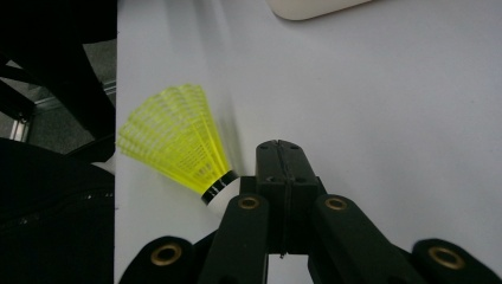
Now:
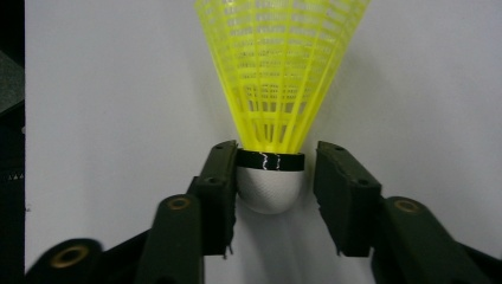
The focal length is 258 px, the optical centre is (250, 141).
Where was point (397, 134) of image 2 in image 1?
[370, 150]
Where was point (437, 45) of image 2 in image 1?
[393, 94]
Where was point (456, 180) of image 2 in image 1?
[412, 178]
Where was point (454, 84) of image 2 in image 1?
[405, 118]
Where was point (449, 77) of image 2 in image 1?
[402, 114]
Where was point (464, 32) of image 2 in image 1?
[409, 86]
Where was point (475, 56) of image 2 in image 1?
[417, 101]
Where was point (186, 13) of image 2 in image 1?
[225, 79]
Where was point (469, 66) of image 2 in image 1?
[414, 107]
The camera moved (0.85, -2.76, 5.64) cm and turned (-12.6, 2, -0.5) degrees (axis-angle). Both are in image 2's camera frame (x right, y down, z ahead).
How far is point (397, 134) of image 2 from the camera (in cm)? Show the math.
Match in image 1: (370, 150)
Lens distortion: small
With the camera's turn undone = (370, 150) rotated by (12.6, -2, 0.5) degrees = (361, 94)
Parallax in y = 94 - 134 = -40 px
Pixels from centre = 94 - 141 = -47 px
Depth = (focal length * move down - pixels from centre * move ahead) / parallax = (258 * (-2.76) - (-47) * 5.64) / (-40) = (-712.08 - (-265.08)) / (-40) = -447 / (-40) = 11.2 cm
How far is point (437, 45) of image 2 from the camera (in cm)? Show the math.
Match in image 1: (393, 94)
Lens distortion: small
With the camera's turn undone = (393, 94) rotated by (12.6, -2, 0.5) degrees = (391, 35)
Parallax in x = 391 - 437 = -46 px
Pixels from centre = 391 - 250 = 141 px
Depth = (focal length * move right - pixels from centre * move ahead) / parallax = (258 * 0.85 - 141 * 5.64) / (-46) = (219.3 - 795.24) / (-46) = -575.94 / (-46) = 12.5 cm
